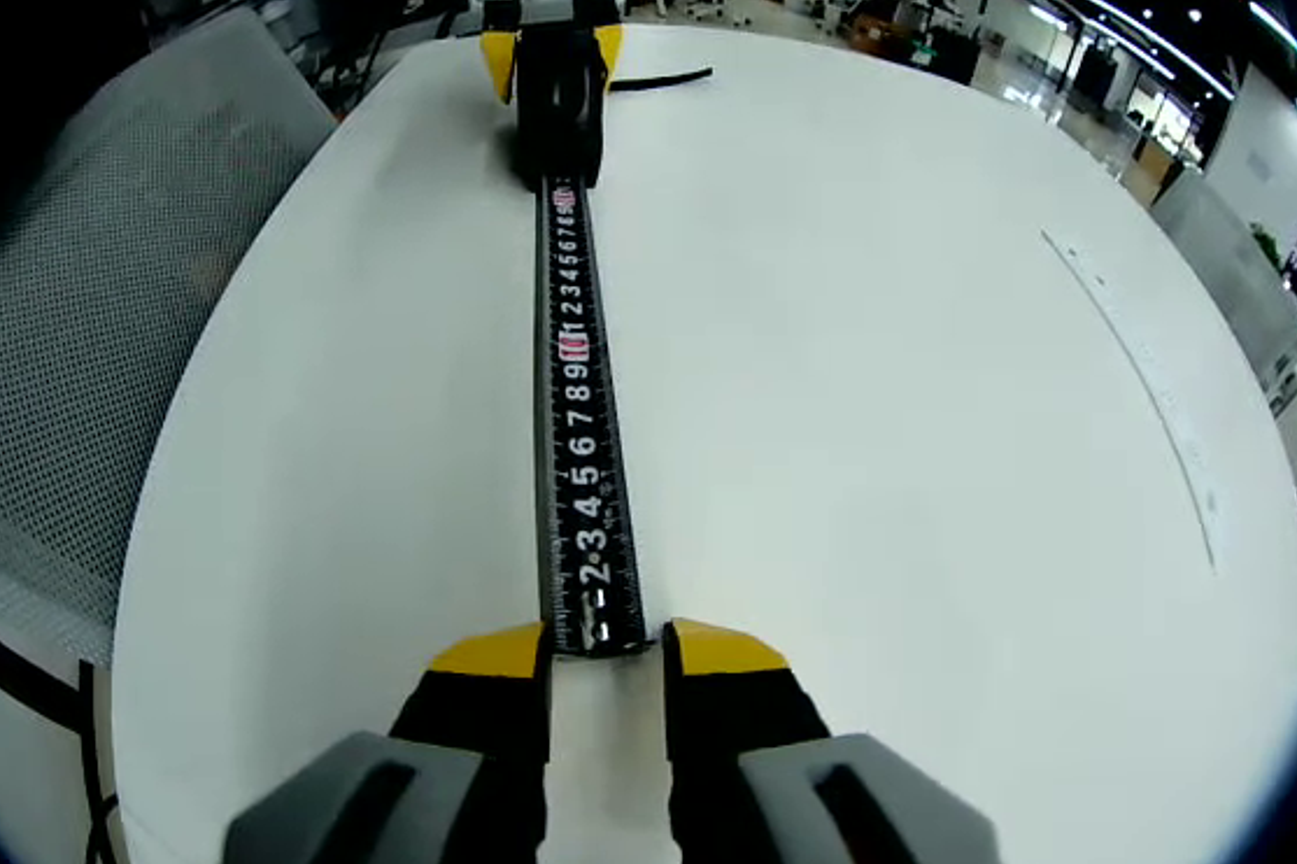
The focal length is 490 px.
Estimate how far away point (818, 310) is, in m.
0.202
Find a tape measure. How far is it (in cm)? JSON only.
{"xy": [587, 550], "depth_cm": 12.5}
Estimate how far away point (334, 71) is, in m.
0.856
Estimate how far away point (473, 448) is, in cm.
16.1
